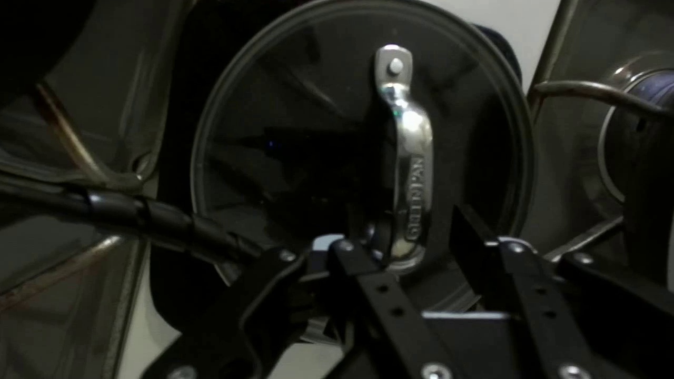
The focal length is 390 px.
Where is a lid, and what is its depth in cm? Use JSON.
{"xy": [293, 157], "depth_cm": 19.2}
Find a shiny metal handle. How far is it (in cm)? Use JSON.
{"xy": [413, 190], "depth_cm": 15.9}
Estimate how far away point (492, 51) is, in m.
0.194
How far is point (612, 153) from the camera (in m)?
0.245
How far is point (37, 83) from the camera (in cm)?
13.4
